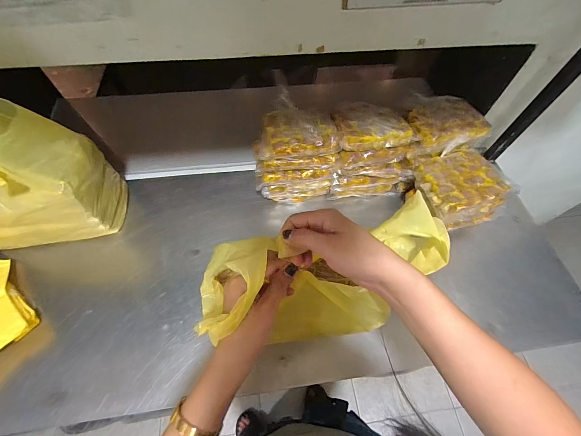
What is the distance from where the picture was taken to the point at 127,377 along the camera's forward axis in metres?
0.459

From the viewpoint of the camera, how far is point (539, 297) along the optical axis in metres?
0.545

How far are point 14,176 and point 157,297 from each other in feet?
0.980

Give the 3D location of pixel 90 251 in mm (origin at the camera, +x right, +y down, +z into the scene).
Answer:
(-416, 69, 569)

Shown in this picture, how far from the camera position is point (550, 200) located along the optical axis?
1.186 m

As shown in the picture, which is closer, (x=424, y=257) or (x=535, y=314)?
(x=424, y=257)

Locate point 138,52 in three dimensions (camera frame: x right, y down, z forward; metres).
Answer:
(-0.247, -0.269, 0.447)

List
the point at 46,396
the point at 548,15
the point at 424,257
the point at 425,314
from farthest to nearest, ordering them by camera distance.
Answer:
the point at 548,15, the point at 46,396, the point at 424,257, the point at 425,314

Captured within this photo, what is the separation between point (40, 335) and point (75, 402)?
0.472ft

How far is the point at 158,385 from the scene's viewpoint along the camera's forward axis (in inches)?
18.07

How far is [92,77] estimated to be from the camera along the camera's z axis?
93.2cm

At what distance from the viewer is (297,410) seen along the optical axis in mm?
1091

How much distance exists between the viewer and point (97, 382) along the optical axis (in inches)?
17.82

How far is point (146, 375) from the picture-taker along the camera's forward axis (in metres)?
0.464

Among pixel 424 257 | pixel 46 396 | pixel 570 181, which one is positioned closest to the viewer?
pixel 424 257

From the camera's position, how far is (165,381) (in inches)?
18.23

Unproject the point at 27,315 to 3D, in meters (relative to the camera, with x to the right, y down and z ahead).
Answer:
(-0.463, 0.171, 0.483)

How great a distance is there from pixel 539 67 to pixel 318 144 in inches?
19.82

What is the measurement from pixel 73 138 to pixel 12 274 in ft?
0.984

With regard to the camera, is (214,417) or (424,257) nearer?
(214,417)

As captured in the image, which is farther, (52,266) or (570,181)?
(570,181)

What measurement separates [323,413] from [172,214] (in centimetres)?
97.2

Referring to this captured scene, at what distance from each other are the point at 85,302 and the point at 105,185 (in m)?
0.228
